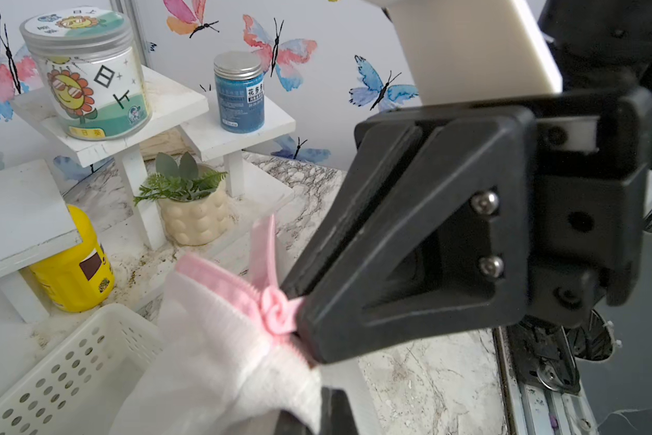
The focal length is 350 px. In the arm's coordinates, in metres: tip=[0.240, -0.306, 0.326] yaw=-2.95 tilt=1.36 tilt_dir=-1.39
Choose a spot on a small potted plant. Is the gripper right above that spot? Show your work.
Small potted plant: pixel (186, 186)
Going straight down, the gripper lands at: (311, 406)
Gap right in the picture ≈ -0.162 m
Gap up in the picture ≈ 0.346 m
Picture right, in the arm's axes = (cos(yaw), sin(yaw)) = (cos(-2.95), sin(-2.95)) = (-0.982, -0.190)
Picture up, in the arm's axes = (-sin(yaw), cos(yaw)) = (0.190, -0.982)
Move = gap right × picture right + gap up × picture up = -0.162 × (-0.982, -0.190) + 0.346 × (0.190, -0.982) = (0.225, -0.309) m
Target = tip + move = (0.240, -0.306) + (0.225, -0.309) = (0.465, -0.615) m
Length of the move = √(0.225² + (-0.309)²) = 0.382 m
Lined up (within 0.02 m)? 0.382 ≥ 0.02, so no
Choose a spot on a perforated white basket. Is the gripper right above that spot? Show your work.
Perforated white basket: pixel (47, 424)
Going straight down, the gripper lands at: (311, 406)
Gap right in the picture ≈ -0.250 m
Gap up in the picture ≈ 0.102 m, ignoring height (the point only appears below the landing spot because of the viewpoint)
Picture right, in the arm's axes = (cos(yaw), sin(yaw)) = (cos(-2.95), sin(-2.95)) = (-0.982, -0.190)
Picture up, in the arm's axes = (-sin(yaw), cos(yaw)) = (0.190, -0.982)
Move = gap right × picture right + gap up × picture up = -0.250 × (-0.982, -0.190) + 0.102 × (0.190, -0.982) = (0.265, -0.053) m
Target = tip + move = (0.240, -0.306) + (0.265, -0.053) = (0.505, -0.359) m
Length of the move = √(0.265² + (-0.053)²) = 0.270 m
Lined up (within 0.02 m)? 0.270 ≥ 0.02, so no
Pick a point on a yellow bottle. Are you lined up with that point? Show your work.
Yellow bottle: pixel (75, 276)
Going straight down, the gripper lands at: (311, 406)
Gap right in the picture ≈ -0.264 m
Gap up in the picture ≈ 0.226 m
Picture right, in the arm's axes = (cos(yaw), sin(yaw)) = (cos(-2.95), sin(-2.95)) = (-0.982, -0.190)
Picture up, in the arm's axes = (-sin(yaw), cos(yaw)) = (0.190, -0.982)
Move = gap right × picture right + gap up × picture up = -0.264 × (-0.982, -0.190) + 0.226 × (0.190, -0.982) = (0.302, -0.172) m
Target = tip + move = (0.240, -0.306) + (0.302, -0.172) = (0.542, -0.478) m
Length of the move = √(0.302² + (-0.172)²) = 0.348 m
Lined up (within 0.02 m)? 0.348 ≥ 0.02, so no
